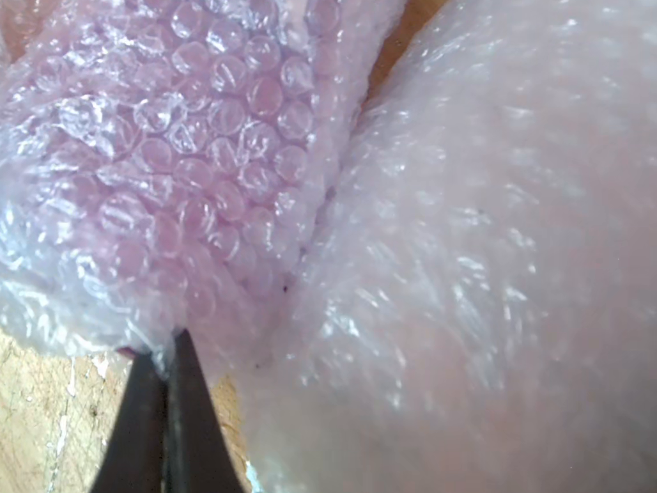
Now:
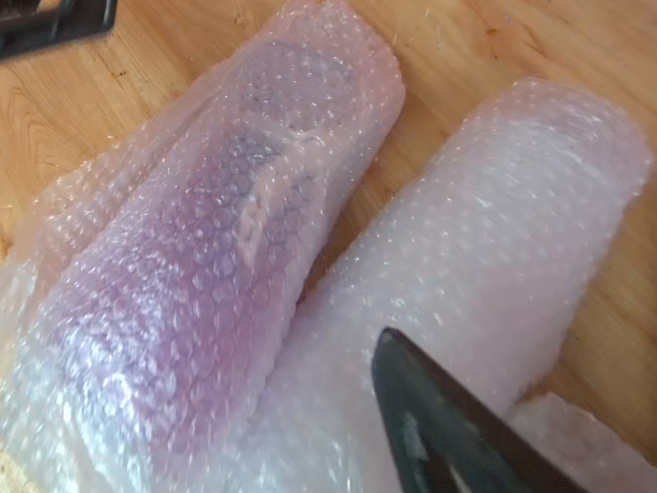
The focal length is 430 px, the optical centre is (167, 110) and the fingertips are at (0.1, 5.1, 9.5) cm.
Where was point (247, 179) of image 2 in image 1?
out of view
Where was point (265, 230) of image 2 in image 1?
out of view
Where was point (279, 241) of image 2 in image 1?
out of view
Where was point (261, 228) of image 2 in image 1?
out of view
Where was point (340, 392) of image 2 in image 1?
[468, 178]
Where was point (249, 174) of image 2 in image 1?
out of view
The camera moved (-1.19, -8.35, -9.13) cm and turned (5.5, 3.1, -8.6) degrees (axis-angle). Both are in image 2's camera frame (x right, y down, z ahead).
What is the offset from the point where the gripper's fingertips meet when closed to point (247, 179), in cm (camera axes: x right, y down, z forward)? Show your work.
Same point in image 1: out of view, so can't triangulate
Depth ≈ 24.0 cm
Right of the camera ≈ 4.5 cm
Down from the camera ≈ 3.6 cm
Offset = (right, down, depth) − fingertips = (4.5, 3.6, 24.0) − (0.1, 5.1, 9.5) = (4.4, -1.5, 14.5) cm
If I closed now, would that point be between the fingertips? no
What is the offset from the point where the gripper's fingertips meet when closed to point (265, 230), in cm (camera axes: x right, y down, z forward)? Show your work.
Same point in image 1: out of view, so can't triangulate
Depth ≈ 22.9 cm
Right of the camera ≈ 5.2 cm
Down from the camera ≈ 6.0 cm
Offset = (right, down, depth) − fingertips = (5.2, 6.0, 22.9) − (0.1, 5.1, 9.5) = (5.1, 0.9, 13.4) cm
If I closed now, would that point be between the fingertips? no
